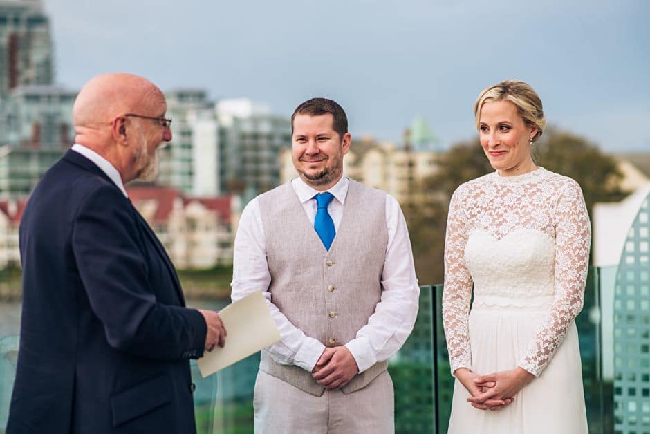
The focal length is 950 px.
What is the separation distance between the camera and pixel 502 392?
2.67 metres

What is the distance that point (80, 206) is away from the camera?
6.57ft

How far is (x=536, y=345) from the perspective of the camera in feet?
8.61

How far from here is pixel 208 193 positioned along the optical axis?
245 feet

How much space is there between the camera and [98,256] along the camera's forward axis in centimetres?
197

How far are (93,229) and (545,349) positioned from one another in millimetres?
1309

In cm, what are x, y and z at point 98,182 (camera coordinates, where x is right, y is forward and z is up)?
(-49, 204, 8)

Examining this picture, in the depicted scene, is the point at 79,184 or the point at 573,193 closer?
the point at 79,184

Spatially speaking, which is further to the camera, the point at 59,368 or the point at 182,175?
the point at 182,175

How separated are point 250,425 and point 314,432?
77cm

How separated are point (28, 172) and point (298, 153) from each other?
73882mm

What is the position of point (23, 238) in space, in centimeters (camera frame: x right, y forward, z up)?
(-66, 207, -5)

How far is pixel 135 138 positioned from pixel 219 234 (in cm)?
6401

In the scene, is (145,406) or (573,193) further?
(573,193)

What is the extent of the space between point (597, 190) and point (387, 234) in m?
40.1

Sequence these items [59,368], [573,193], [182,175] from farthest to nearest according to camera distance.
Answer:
[182,175] → [573,193] → [59,368]

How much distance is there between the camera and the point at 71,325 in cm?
202

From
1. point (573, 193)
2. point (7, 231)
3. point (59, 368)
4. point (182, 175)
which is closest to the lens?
point (59, 368)

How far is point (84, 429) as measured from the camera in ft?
6.69

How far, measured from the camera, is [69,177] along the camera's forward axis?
206 cm

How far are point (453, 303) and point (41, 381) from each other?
126 cm

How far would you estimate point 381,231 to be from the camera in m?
2.76

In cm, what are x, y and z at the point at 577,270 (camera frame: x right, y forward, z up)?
(69, 259, -15)
